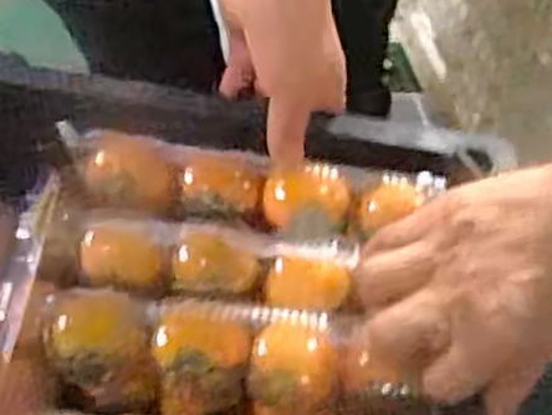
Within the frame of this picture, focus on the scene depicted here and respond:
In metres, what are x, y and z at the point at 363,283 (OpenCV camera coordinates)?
(0.048, 0.042, 0.473)

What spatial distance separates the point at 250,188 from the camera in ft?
1.652

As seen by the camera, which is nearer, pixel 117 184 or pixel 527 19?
pixel 117 184

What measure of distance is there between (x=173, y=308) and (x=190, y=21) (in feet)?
0.840

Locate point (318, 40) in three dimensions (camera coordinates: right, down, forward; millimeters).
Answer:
(22, -84, 442)

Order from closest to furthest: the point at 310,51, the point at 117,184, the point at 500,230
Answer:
the point at 500,230
the point at 310,51
the point at 117,184

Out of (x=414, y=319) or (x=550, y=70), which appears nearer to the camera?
(x=414, y=319)

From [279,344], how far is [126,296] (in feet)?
0.287

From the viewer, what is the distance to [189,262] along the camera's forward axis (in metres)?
0.478

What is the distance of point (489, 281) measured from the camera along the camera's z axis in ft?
1.262

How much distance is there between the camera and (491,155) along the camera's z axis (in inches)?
18.20

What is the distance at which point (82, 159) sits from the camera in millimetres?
526

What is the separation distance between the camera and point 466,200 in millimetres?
395

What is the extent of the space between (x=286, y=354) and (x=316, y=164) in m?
0.109

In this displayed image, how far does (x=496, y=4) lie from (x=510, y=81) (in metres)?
0.060

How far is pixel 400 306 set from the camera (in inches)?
16.14

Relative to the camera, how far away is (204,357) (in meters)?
0.460

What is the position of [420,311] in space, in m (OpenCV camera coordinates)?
(0.067, 0.048, 0.404)

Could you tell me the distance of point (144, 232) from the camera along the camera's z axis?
19.36 inches

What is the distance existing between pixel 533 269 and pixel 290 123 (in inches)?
6.19

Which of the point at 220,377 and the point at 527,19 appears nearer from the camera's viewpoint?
the point at 220,377

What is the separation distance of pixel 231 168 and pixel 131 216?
0.063 m

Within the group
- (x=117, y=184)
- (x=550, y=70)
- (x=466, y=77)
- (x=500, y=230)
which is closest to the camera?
(x=500, y=230)
